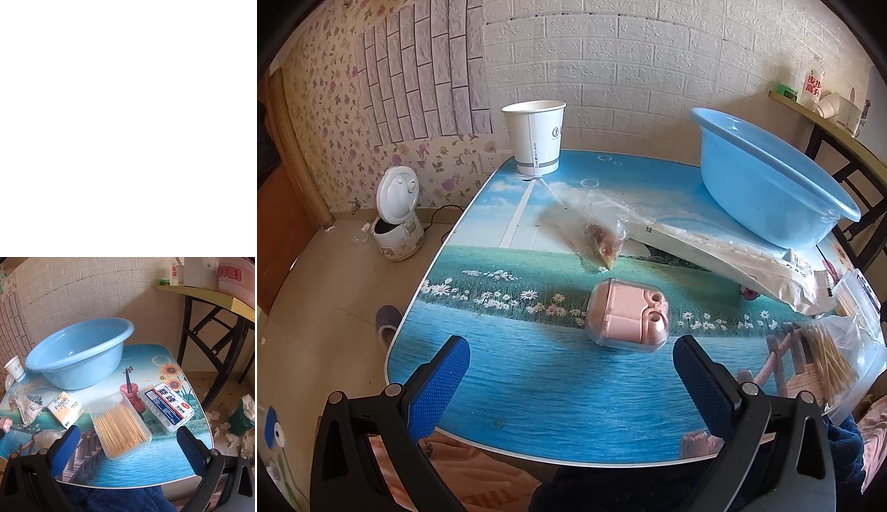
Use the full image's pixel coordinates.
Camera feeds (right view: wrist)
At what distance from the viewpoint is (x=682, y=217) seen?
220 millimetres

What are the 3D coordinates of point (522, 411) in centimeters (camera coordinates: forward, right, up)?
(10.9, -2.6, -7.5)

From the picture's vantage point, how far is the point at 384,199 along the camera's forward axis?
623mm

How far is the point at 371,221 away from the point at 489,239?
1408mm

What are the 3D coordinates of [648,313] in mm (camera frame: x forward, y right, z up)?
(119, 40, -24)

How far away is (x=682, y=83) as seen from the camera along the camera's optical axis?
48.3cm

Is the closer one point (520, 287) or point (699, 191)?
point (520, 287)

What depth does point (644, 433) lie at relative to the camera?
3.93 inches

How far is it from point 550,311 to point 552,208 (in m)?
0.113

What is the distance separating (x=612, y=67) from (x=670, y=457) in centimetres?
76.5

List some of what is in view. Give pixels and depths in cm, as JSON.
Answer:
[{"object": "long white packet", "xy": [729, 260], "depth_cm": 14.8}, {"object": "white rice cooker", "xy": [397, 215], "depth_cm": 71.6}, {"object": "paper cup", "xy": [534, 136], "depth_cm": 23.1}, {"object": "small snack bag", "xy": [604, 236], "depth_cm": 17.1}, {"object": "slipper", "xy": [387, 323], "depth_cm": 62.4}, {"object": "basin", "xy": [765, 185], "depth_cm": 15.4}]

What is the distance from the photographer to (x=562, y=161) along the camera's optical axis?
300 mm

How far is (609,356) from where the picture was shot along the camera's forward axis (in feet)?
0.428

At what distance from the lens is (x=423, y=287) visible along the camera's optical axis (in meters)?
0.161

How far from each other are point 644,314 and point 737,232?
174mm

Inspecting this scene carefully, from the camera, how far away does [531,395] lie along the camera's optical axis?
0.115 metres

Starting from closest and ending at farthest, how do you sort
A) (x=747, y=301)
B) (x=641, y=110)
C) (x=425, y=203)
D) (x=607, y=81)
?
(x=747, y=301), (x=607, y=81), (x=641, y=110), (x=425, y=203)

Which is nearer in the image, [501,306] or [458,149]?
[501,306]
